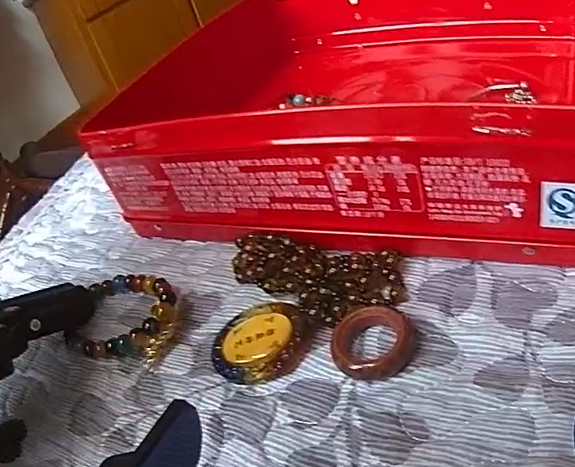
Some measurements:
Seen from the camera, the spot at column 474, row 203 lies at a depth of 158mm.
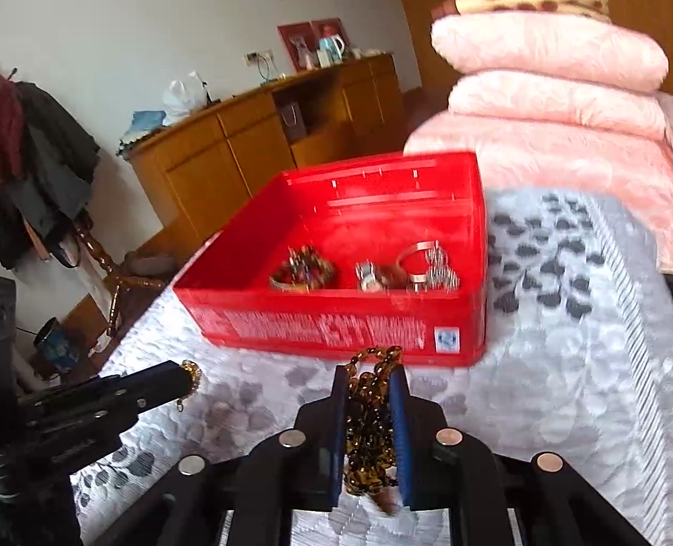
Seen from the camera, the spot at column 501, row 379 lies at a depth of 184mm.
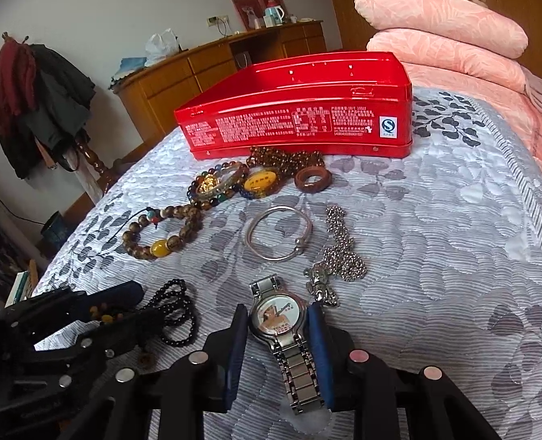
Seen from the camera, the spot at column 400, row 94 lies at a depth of 158mm.
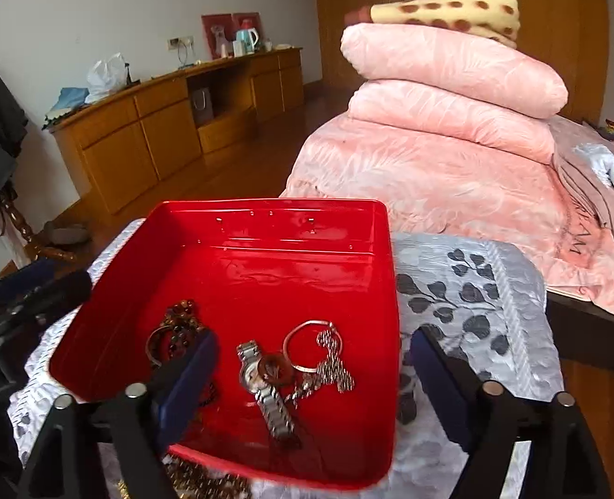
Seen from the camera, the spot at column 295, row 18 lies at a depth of 2646mm.
